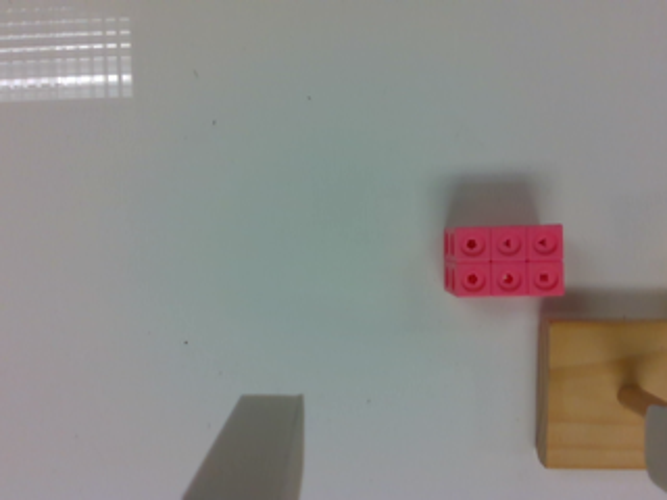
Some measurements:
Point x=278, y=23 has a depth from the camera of thirty-nine centimetres.
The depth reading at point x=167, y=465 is forty centimetres.
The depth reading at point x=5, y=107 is thirty-nine centimetres.
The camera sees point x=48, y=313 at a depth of forty centimetres.
